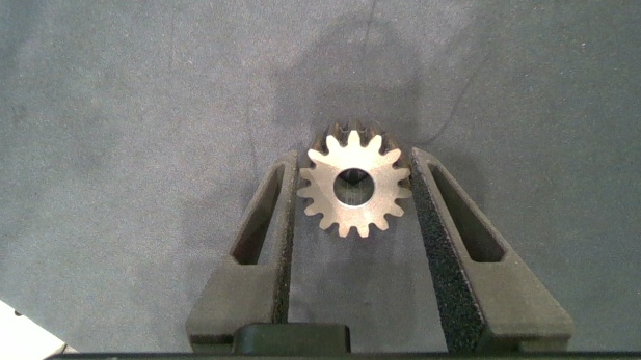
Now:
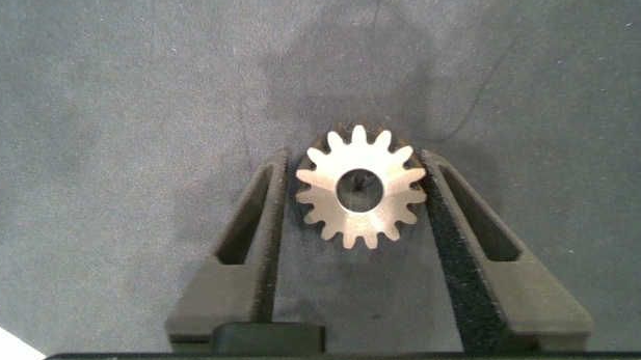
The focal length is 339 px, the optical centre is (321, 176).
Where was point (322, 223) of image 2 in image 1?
[320, 215]
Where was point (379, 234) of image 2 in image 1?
[370, 225]
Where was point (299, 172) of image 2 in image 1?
[301, 170]
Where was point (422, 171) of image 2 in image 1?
[408, 171]
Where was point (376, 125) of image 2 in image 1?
[368, 129]
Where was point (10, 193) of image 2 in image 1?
[38, 188]
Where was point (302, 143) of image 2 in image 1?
[303, 145]
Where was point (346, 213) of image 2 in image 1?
[342, 206]
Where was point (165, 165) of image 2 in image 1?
[179, 164]
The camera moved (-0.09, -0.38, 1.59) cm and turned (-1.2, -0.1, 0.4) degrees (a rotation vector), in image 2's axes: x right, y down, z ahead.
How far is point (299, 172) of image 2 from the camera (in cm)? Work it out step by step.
Same point in image 1: (301, 170)
Lens distortion: small
Without the rotation = (301, 170) rotated by (1.2, 0.1, -0.4) degrees = (302, 163)
Shift in y = 163 - 172 = -9 px, too small to triangulate
Estimated depth ~ 11.2 cm
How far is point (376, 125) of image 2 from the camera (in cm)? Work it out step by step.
Same point in image 1: (368, 129)
Lens distortion: small
Without the rotation = (368, 129) rotated by (1.2, 0.1, -0.4) degrees = (368, 121)
Shift in x = 368 - 376 = -8 px, too small to triangulate
Estimated depth ~ 12.4 cm
